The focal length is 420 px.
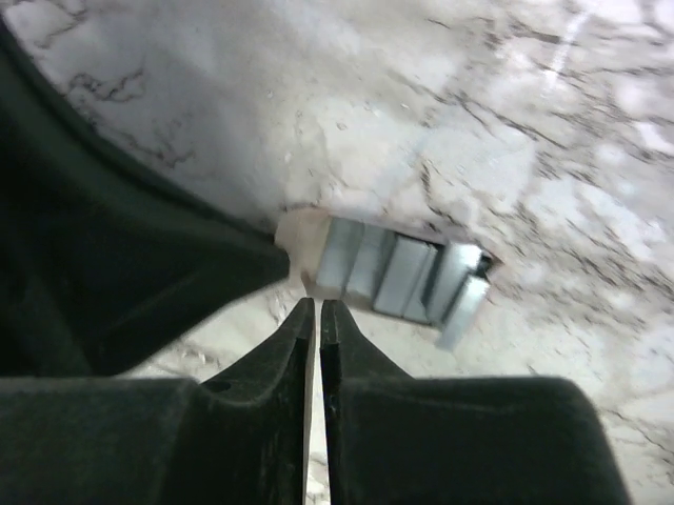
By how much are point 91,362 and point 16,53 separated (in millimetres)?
84

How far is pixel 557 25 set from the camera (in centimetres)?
12.7

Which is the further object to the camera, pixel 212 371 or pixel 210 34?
pixel 212 371

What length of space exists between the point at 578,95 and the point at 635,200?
4.7cm

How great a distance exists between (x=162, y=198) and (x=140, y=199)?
0.037 ft

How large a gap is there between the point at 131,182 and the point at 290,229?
6.9cm

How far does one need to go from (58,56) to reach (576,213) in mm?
199

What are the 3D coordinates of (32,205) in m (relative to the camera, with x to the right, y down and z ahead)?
(-0.069, -0.011, 0.092)

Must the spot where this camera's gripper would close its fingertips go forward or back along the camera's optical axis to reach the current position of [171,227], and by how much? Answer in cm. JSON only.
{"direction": "back", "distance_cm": 3.1}

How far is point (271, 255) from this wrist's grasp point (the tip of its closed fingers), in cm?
2.7

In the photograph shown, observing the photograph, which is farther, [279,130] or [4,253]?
[279,130]

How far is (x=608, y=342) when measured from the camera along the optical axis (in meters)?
0.185

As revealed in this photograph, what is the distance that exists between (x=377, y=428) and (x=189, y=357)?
207 millimetres

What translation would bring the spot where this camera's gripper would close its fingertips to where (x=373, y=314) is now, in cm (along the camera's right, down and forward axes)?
(2.2, 0.9, 4.0)

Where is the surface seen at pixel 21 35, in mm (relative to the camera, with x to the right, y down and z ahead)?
(-111, -77, 144)

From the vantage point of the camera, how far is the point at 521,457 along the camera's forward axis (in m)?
0.031

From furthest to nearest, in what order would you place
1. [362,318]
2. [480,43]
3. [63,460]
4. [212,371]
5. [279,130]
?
[212,371]
[362,318]
[279,130]
[480,43]
[63,460]

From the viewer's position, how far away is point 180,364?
22.1 centimetres

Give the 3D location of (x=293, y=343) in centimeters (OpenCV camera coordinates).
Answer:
(-1.1, 2.1, 9.9)

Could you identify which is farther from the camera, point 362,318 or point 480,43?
point 362,318

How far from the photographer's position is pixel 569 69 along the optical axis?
133 mm

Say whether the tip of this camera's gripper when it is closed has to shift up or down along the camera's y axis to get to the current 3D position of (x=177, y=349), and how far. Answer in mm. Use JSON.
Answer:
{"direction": "down", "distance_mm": 32}

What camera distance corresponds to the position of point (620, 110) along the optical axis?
137 mm

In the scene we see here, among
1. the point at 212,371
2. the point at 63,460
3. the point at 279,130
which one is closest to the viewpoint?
the point at 63,460

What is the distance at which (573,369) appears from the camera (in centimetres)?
19.6

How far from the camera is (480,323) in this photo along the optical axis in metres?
0.187

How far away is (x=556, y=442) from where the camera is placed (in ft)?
0.102
